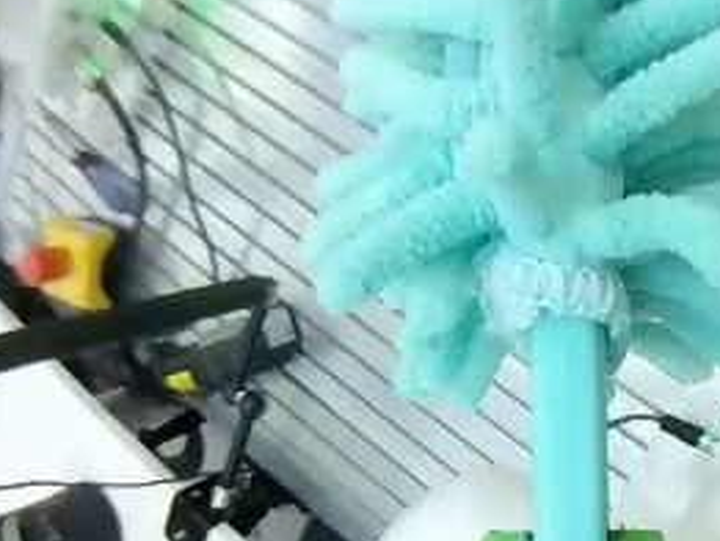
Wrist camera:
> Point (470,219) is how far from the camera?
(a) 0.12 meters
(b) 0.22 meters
a
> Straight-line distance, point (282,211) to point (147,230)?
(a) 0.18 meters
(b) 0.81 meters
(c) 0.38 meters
a
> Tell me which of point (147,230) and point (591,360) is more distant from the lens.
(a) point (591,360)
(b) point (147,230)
b
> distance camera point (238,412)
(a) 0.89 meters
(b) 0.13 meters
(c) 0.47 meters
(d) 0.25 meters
a
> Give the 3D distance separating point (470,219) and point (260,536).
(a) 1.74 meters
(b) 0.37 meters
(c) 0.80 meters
c
